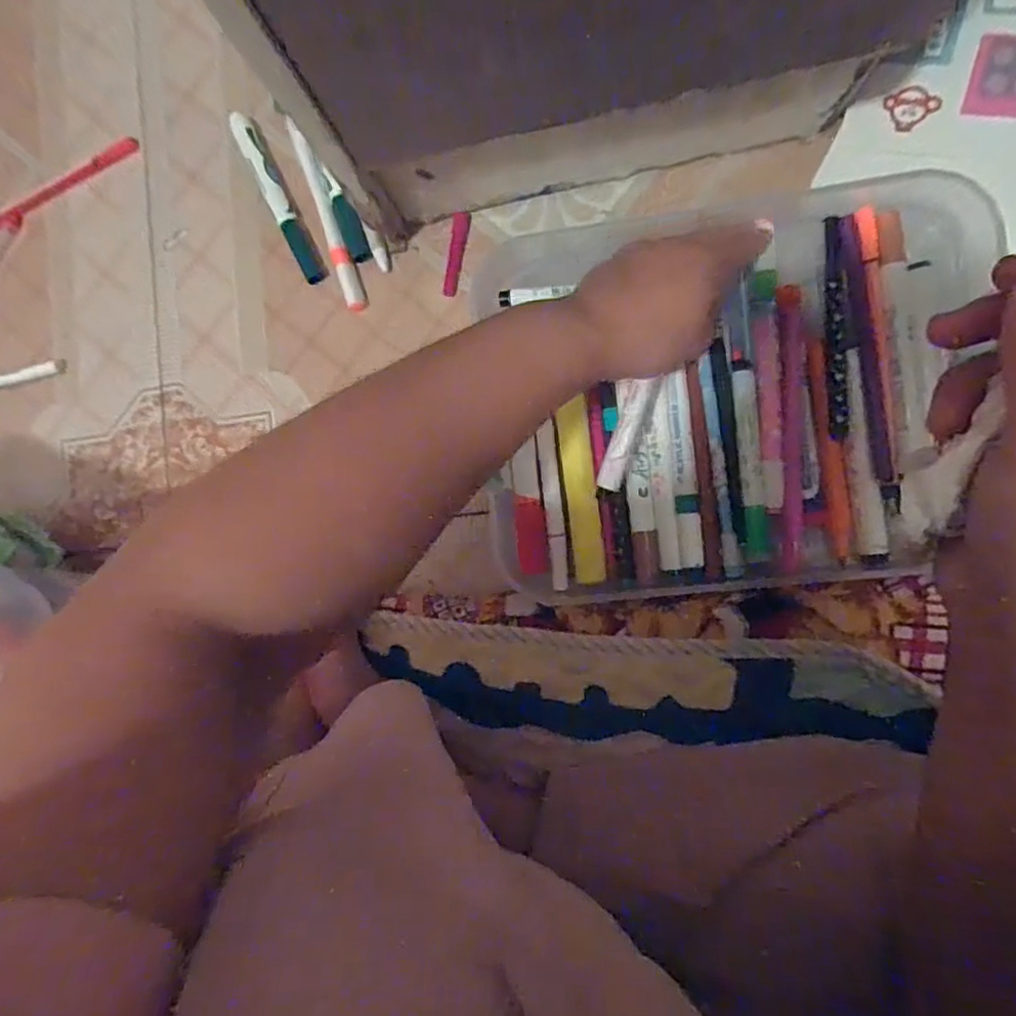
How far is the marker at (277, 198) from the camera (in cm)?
46.3
